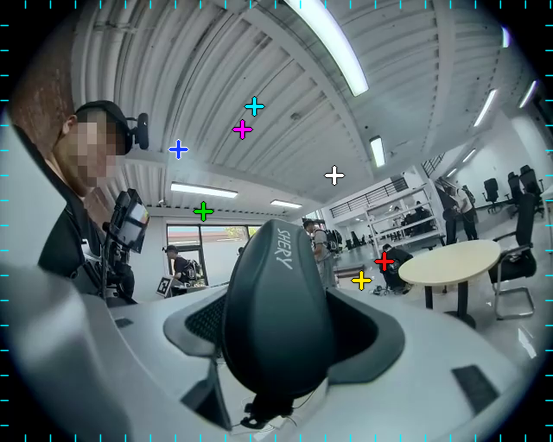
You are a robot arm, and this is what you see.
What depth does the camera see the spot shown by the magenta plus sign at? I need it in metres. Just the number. 1.49
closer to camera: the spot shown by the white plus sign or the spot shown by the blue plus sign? spot shown by the blue plus sign
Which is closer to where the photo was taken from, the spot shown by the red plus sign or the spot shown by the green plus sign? spot shown by the red plus sign
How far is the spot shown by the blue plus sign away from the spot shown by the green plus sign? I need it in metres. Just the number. 2.22
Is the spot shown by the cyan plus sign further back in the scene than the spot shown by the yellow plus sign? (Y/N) N
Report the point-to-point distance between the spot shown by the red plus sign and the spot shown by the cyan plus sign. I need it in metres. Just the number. 3.08
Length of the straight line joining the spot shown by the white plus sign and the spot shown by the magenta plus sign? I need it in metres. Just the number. 2.59
